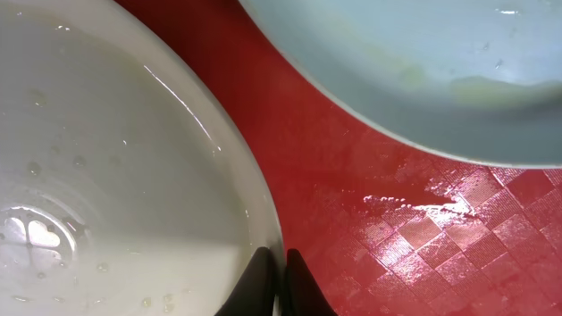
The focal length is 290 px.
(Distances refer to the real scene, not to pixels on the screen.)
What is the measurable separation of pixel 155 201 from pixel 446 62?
0.334 feet

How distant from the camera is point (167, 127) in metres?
0.091

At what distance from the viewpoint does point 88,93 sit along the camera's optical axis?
0.284 ft

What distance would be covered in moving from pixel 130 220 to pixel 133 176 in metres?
0.017

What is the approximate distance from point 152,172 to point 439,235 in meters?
0.106

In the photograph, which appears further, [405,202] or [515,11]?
[405,202]

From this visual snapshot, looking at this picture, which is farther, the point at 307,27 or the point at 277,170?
the point at 277,170

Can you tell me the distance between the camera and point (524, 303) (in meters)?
0.121

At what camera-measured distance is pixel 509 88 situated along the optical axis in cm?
8.8

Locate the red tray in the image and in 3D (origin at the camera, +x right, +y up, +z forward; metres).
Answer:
[352,176], at (0.025, -0.006, 0.101)

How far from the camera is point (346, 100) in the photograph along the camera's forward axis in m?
0.074

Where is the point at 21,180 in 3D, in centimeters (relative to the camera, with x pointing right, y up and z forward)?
(-8.7, -0.8, 9.6)

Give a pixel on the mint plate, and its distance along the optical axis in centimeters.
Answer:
(423, 59), 8.4 centimeters

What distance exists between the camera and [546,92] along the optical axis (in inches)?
3.46

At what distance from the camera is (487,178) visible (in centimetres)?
10.2

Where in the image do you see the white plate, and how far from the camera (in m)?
(128, 176), 0.095 m

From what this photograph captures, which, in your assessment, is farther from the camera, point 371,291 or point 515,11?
point 371,291

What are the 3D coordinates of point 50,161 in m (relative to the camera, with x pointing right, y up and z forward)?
(-0.076, -0.001, 0.094)

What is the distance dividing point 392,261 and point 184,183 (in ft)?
0.274

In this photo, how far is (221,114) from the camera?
0.093 metres
